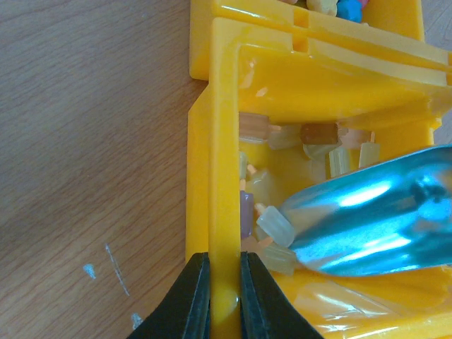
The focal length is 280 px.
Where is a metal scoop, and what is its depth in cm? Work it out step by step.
Pixel: (378, 219)
Endpoints: (363, 168), (383, 273)
Size in pixels = √((383 - 363)² + (273 - 168)²) = 107 px
Actual size ≈ 5.6 cm
Distance from the camera = focal length · actual size / size in pixels = 280 · 5.6 / 107 = 14.7 cm
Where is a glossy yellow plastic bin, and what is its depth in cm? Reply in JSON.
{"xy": [287, 77], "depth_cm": 12.4}
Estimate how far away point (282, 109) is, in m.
0.162
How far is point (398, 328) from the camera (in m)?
0.125
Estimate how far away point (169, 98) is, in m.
0.165
